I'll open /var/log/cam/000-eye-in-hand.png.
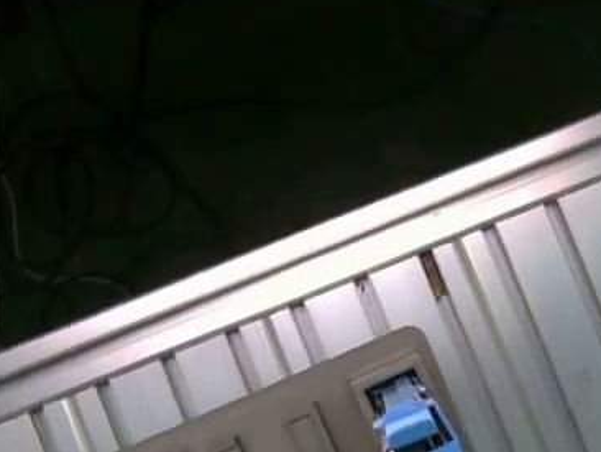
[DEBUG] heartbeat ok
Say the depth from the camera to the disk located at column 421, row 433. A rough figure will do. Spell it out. Eight inches.
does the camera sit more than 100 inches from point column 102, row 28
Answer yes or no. No.
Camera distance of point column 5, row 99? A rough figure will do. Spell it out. Fifty-two inches.
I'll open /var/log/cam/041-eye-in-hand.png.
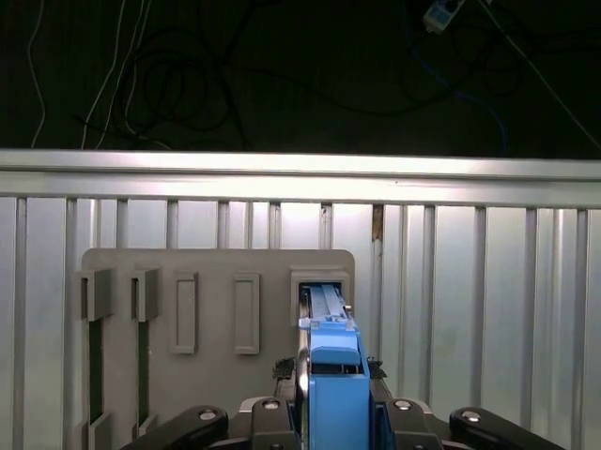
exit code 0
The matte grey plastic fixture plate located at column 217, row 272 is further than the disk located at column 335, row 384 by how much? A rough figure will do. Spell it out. Six inches.
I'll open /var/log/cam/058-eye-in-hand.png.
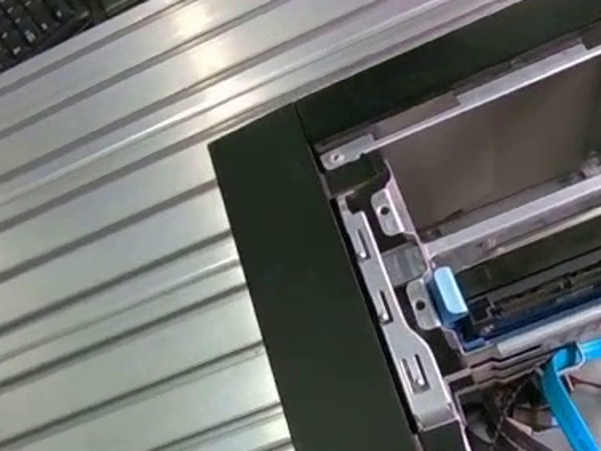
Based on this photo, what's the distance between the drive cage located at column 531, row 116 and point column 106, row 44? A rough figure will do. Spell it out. Fourteen inches.
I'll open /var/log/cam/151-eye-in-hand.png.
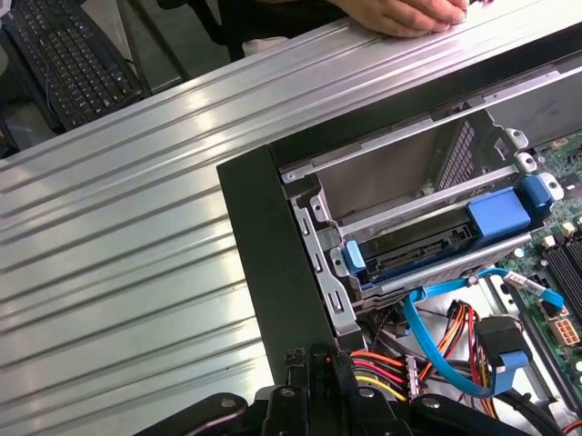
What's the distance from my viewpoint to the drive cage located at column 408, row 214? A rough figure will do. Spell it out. Eight inches.
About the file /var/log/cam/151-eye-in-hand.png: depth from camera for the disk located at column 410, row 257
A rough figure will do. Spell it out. Eight inches.
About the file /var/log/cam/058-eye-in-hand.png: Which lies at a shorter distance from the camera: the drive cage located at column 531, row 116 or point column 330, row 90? Point column 330, row 90.
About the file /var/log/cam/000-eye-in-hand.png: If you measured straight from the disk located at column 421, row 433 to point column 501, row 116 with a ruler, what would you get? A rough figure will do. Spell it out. Forty-three inches.
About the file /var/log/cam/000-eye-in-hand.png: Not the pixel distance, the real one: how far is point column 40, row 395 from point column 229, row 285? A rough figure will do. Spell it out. Five inches.
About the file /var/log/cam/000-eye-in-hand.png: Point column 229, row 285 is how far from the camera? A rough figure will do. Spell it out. Fifteen inches.
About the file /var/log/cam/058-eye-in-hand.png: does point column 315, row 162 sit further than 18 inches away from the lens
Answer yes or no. No.
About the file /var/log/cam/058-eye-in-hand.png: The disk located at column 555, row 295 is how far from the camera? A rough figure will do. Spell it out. Eight inches.
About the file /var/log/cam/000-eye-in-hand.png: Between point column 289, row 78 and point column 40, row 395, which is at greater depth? Point column 289, row 78.
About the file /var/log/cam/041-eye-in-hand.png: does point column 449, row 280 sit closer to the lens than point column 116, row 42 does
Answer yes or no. Yes.
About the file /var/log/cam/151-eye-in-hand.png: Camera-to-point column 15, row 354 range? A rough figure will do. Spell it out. Sixteen inches.
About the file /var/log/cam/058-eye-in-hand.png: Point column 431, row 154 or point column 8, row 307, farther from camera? Point column 8, row 307.
